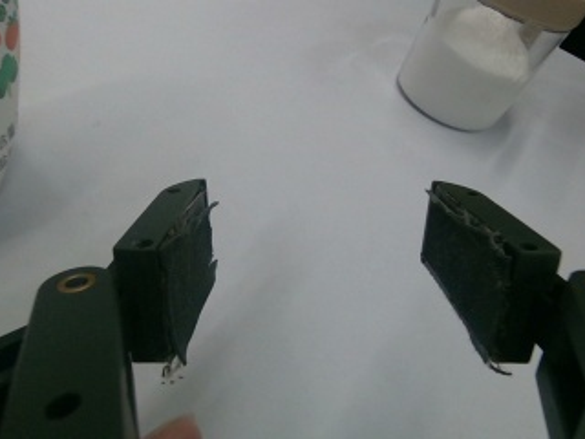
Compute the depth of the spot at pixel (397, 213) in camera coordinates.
0.205 meters
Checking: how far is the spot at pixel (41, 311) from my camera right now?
0.065 meters
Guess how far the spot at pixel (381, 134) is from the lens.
0.245 meters
